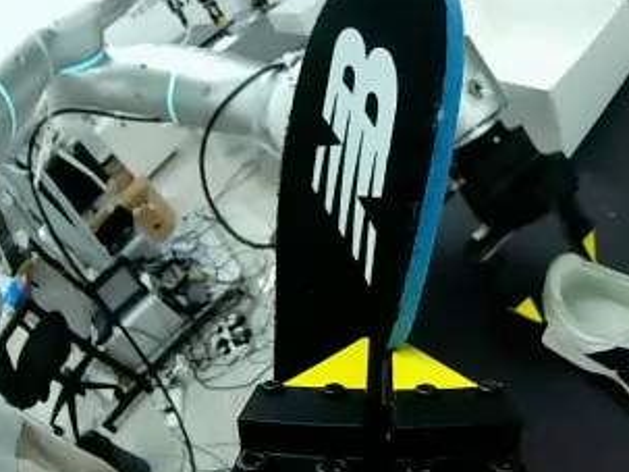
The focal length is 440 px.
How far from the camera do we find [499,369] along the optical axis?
0.458 m

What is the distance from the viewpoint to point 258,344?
1.782m

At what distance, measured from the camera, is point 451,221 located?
0.638 meters

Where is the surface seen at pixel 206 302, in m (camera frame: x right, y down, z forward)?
(-0.500, 0.309, 1.977)

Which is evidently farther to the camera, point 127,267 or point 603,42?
point 127,267

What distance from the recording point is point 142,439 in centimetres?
176.8

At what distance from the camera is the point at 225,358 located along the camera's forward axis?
182.2 centimetres

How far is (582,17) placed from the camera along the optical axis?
601mm

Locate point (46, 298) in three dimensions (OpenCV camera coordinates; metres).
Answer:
(-1.562, 0.397, 2.198)

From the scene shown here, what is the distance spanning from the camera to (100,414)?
1.986m

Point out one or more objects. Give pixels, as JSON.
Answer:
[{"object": "insole", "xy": [364, 173]}]

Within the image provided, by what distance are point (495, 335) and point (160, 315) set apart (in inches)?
65.24

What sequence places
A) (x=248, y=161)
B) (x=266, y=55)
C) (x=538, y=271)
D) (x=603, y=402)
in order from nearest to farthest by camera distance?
(x=603, y=402)
(x=538, y=271)
(x=266, y=55)
(x=248, y=161)

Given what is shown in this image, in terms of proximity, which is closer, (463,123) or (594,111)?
(463,123)

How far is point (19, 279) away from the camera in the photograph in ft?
5.193

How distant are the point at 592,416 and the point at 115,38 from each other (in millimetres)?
4547

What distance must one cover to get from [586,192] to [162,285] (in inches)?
73.94

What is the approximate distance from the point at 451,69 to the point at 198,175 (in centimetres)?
328.0
